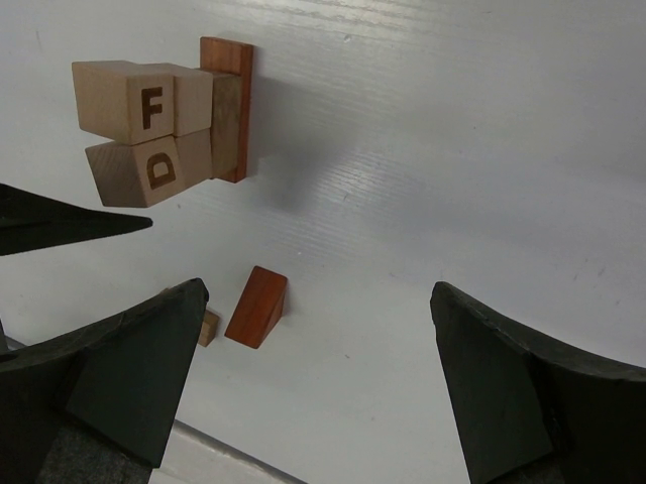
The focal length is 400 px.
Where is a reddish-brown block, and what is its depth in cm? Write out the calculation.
Pixel: (258, 312)
Opposite edges: (245, 343), (275, 273)
Apparent size = sqrt((275 - 245)^2 + (343 - 273)^2) = 76 px
True size ≈ 5.8 cm
Depth = focal length * true size / apparent size = 400 * 5.8 / 76 = 30.5 cm
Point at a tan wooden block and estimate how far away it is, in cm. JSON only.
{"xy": [124, 98], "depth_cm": 16.9}
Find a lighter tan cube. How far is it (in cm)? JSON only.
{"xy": [194, 83], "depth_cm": 20.3}
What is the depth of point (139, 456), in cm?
10.1
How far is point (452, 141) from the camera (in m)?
0.230
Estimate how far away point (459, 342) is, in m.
0.116
